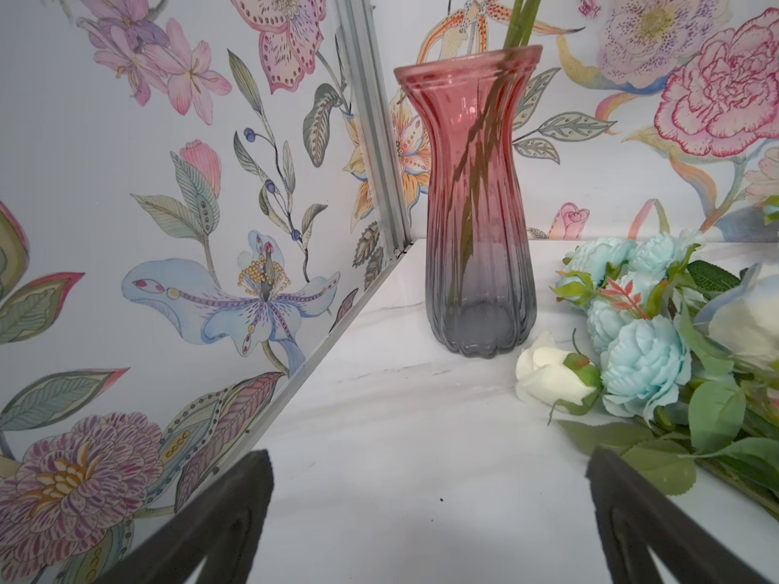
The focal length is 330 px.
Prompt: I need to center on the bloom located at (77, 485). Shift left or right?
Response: left

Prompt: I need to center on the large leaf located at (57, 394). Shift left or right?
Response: left

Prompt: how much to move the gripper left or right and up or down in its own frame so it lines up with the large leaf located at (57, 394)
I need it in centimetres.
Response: left: 24 centimetres; down: 6 centimetres

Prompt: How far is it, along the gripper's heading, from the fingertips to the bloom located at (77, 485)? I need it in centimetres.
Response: 8 centimetres

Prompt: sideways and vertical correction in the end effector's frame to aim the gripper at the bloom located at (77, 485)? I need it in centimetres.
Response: left: 24 centimetres; down: 12 centimetres

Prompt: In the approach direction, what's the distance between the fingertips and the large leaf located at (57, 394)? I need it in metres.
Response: 0.09 metres

